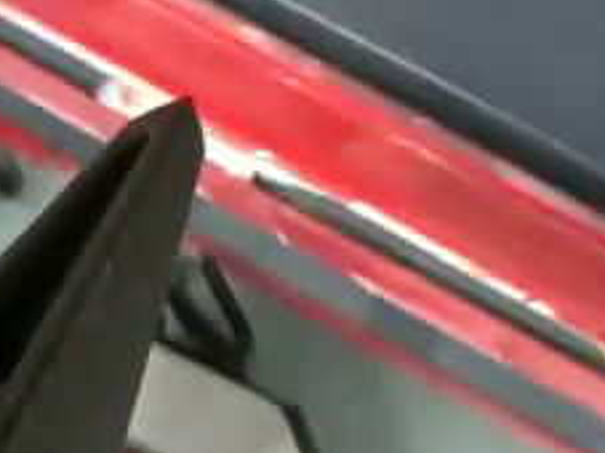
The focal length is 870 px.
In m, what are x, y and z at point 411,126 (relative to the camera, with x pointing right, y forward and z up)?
(0.027, 0.207, 0.024)

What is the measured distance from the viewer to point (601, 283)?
7.93 inches

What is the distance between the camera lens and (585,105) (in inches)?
7.72

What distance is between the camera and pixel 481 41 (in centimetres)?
20.3

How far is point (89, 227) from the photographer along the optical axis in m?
0.104

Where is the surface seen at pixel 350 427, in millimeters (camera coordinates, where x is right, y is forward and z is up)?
(60, 1022, -229)

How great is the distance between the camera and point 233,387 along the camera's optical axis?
3.202 ft

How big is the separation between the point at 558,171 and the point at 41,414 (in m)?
0.139

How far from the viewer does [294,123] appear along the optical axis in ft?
0.732

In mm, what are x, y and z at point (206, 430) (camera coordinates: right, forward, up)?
(-94, 980, -215)

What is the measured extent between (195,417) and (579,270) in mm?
822

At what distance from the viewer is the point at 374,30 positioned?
0.681ft

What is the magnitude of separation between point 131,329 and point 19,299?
1.6 cm

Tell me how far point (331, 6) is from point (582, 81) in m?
0.063

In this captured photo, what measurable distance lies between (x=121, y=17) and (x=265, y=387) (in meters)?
0.821

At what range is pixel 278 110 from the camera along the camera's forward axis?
223 millimetres

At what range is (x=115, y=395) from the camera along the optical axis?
104mm
